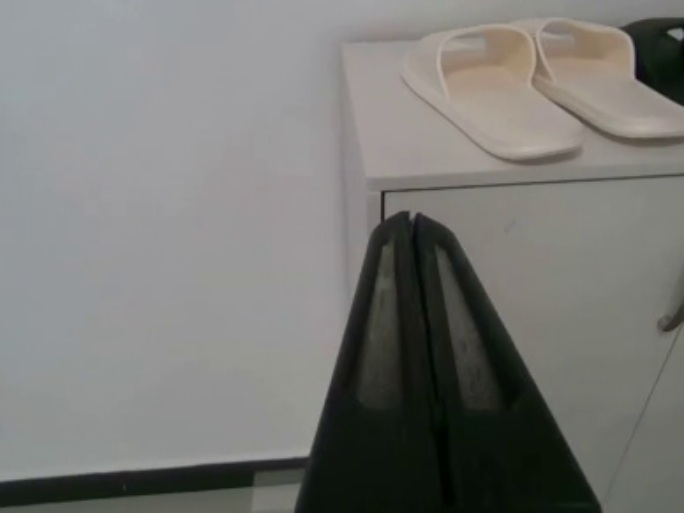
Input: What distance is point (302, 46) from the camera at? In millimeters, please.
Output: About 487 mm.
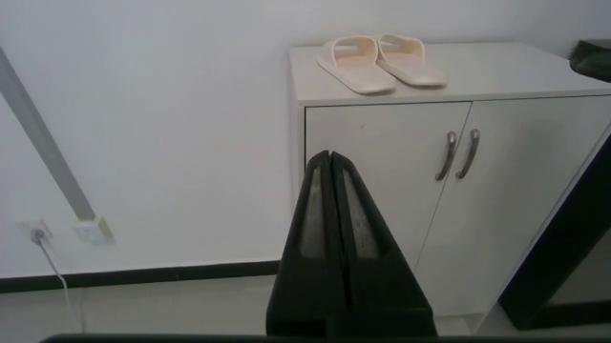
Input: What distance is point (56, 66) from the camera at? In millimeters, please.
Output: About 525 mm.
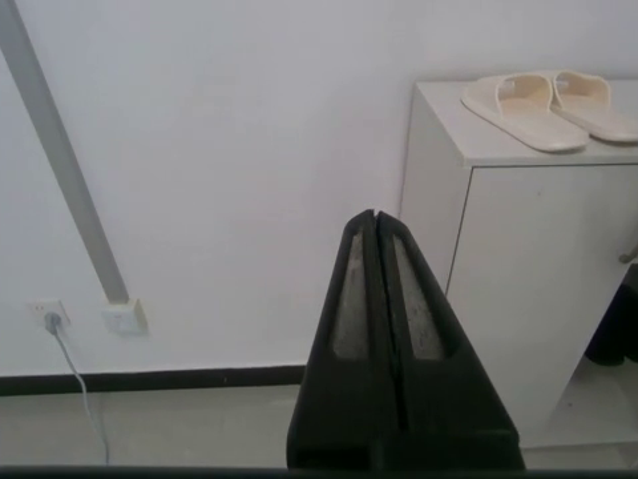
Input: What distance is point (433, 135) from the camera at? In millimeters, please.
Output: About 469 mm.
